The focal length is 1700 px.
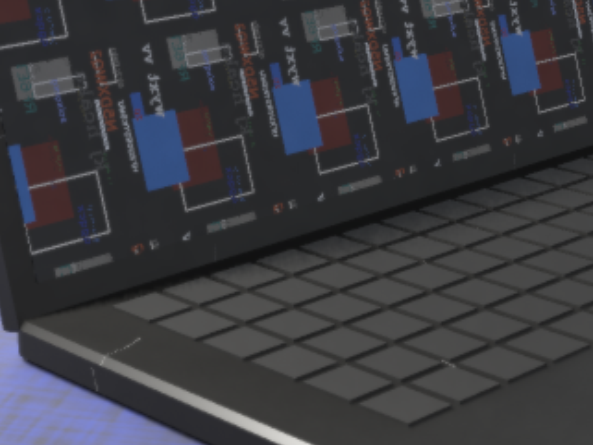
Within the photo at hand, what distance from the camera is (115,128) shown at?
50.0 cm

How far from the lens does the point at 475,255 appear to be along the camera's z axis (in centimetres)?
52.7

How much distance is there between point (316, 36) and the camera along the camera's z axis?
560mm

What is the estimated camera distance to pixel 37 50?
0.483 metres

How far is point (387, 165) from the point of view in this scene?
0.578m

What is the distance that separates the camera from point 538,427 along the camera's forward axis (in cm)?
41.0

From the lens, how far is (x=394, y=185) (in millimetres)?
580

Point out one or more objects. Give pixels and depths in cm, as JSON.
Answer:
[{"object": "laptop", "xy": [348, 117], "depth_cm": 56.7}]

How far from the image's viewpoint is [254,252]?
532mm

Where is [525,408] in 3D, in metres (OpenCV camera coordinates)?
(0.056, 0.045, 0.420)
